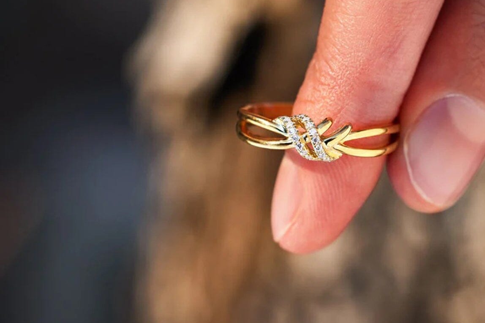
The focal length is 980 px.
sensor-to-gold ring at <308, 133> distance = 4.8 in
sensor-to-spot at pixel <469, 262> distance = 6.2 in
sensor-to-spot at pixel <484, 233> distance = 6.2 in
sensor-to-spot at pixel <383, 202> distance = 6.4 in
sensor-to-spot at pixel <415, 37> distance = 4.7 in
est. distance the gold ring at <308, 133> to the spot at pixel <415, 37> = 0.7 in
